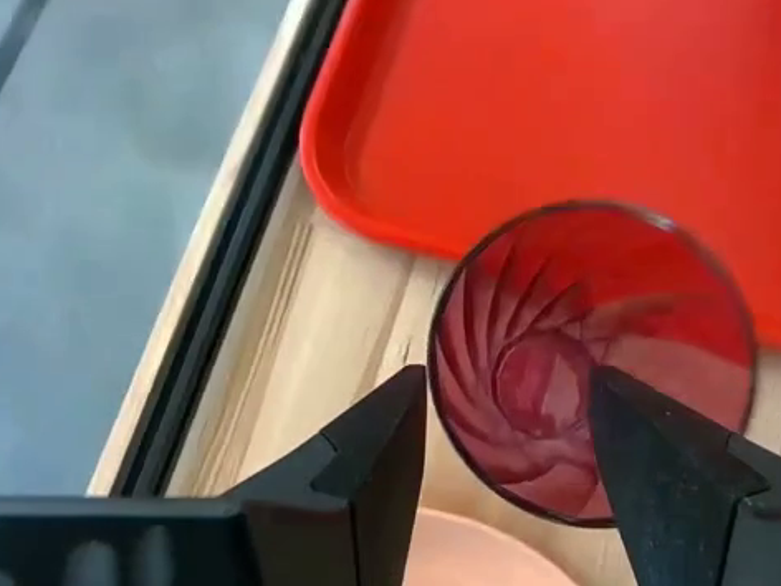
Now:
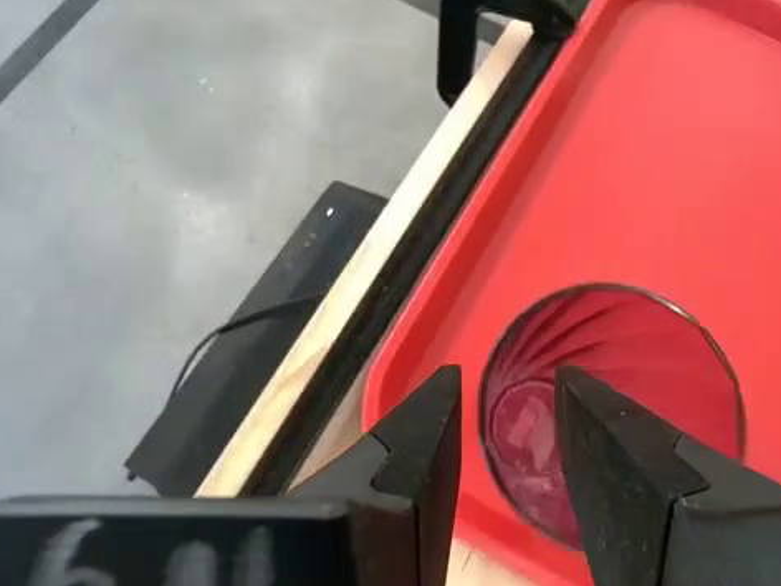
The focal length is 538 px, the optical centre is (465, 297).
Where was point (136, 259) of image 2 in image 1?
[139, 247]
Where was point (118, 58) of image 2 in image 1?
[73, 65]
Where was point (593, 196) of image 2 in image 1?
out of view
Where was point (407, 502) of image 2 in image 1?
on the gripper
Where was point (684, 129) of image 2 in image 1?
out of view
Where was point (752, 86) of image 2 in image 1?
out of view
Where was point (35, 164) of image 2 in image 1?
[25, 185]
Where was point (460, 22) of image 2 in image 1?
out of view
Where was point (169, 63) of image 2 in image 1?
[122, 57]
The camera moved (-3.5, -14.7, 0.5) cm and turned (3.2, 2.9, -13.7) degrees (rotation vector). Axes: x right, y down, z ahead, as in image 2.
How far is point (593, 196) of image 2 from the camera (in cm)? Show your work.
In image 1: out of view, so can't triangulate
Estimated depth ≈ 37.5 cm
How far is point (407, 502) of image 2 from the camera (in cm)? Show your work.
In image 1: it moves with the camera, so can't triangulate
Estimated depth ≈ 5.5 cm
